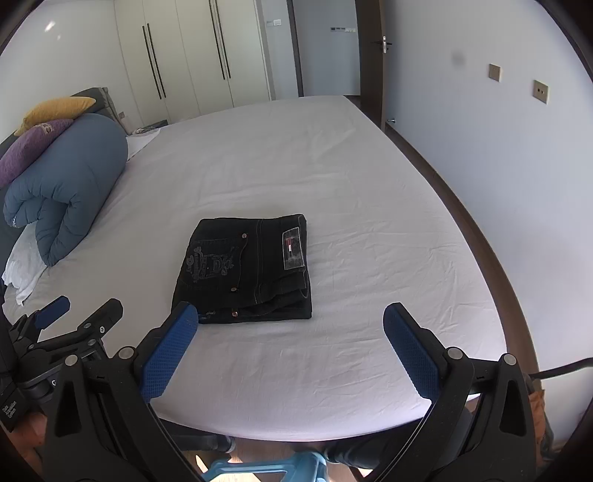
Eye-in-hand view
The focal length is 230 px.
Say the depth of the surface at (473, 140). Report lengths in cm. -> 140.5 cm.
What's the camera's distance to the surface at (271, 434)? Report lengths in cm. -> 29.0 cm.
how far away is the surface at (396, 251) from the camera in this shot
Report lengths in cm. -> 51.1 cm.
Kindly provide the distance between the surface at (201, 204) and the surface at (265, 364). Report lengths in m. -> 0.574 m.
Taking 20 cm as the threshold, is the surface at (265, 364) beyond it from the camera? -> Yes.
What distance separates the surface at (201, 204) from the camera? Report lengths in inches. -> 28.7 in.
